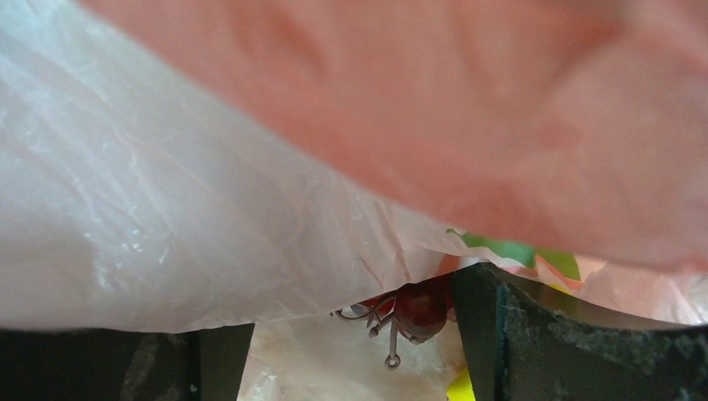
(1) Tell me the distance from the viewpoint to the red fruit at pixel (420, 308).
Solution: 13.9 centimetres
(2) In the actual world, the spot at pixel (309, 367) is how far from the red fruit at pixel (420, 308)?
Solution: 6.7 centimetres
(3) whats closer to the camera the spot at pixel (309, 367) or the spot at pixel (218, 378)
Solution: The spot at pixel (218, 378)
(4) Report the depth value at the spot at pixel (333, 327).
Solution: 17.9 centimetres
